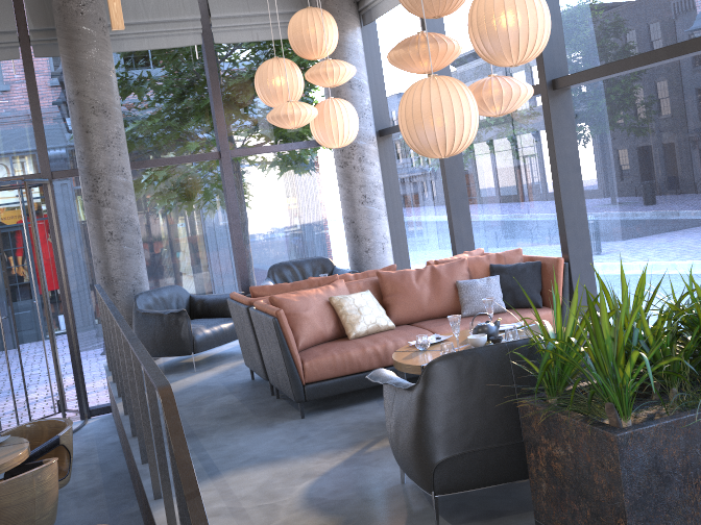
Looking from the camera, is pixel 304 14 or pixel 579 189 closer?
pixel 579 189

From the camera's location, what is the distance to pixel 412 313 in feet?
22.5

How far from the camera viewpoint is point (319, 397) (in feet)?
20.3

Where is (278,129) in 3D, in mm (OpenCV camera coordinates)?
(-904, -1668, 11619)

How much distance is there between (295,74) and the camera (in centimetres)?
870

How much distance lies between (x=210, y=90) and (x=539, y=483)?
7.38m

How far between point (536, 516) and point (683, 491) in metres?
0.75

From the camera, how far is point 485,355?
12.6 ft

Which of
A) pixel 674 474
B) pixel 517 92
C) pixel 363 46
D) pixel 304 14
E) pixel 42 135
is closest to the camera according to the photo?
pixel 674 474

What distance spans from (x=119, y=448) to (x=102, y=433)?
0.73 metres

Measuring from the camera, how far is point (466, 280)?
686 centimetres

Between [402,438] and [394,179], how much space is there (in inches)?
259

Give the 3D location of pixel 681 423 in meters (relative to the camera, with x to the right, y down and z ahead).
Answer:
(1.13, 0.55, 3.13)

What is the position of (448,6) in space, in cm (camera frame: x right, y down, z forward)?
(57, -149, 530)

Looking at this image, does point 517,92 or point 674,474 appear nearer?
point 674,474

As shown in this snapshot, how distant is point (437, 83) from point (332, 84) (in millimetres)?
3305

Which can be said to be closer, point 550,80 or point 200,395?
point 550,80

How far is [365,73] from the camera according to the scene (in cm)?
1008

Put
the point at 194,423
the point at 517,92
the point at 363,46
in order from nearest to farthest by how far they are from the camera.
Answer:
the point at 517,92 → the point at 194,423 → the point at 363,46

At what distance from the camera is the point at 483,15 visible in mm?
4953

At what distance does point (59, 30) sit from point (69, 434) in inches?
185

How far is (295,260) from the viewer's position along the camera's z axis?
10241mm

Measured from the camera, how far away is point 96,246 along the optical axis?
9341 millimetres
